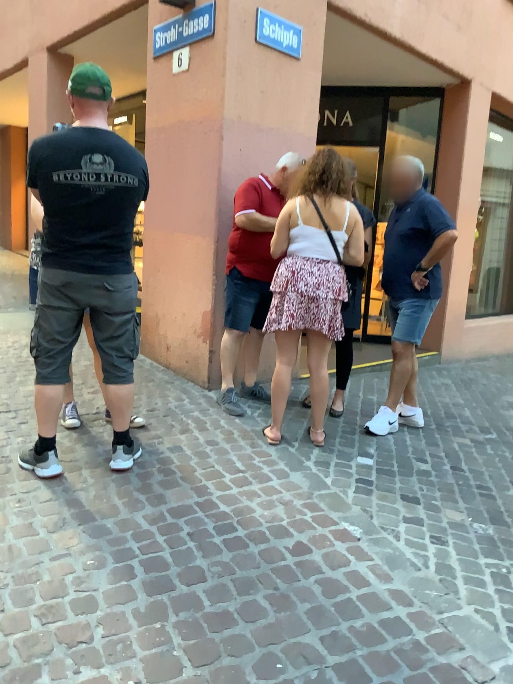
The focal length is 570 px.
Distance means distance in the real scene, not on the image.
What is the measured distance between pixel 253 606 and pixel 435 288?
2.36 metres

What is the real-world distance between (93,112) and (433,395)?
10.8ft

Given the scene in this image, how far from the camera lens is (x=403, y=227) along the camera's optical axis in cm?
353

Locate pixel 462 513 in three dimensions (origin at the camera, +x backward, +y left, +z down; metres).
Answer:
(-2.50, -0.91, 0.78)

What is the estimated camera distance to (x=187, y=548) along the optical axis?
2045mm

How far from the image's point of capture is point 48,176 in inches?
91.0

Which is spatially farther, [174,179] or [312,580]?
[174,179]

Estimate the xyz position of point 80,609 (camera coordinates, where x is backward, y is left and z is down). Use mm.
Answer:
(-1711, 526, 824)

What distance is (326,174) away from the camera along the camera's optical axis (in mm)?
3025

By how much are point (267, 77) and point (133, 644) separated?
353 centimetres

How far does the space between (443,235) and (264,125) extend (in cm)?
145

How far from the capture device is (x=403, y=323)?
3596 mm

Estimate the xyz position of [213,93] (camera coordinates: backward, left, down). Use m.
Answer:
(-3.74, 0.27, -1.58)

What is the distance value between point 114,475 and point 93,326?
68 centimetres

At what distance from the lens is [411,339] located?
11.8 feet

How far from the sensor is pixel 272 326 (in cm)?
308

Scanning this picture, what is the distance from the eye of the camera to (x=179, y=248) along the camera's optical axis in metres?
4.11

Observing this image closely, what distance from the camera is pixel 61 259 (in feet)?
7.99

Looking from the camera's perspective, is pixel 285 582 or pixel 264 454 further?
pixel 264 454

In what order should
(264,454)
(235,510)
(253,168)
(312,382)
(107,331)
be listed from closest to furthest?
(235,510) → (107,331) → (264,454) → (312,382) → (253,168)

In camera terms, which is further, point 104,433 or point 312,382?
point 312,382

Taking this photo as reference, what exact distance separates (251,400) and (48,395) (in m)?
1.54

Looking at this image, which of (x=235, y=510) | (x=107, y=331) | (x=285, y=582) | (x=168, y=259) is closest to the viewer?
(x=285, y=582)
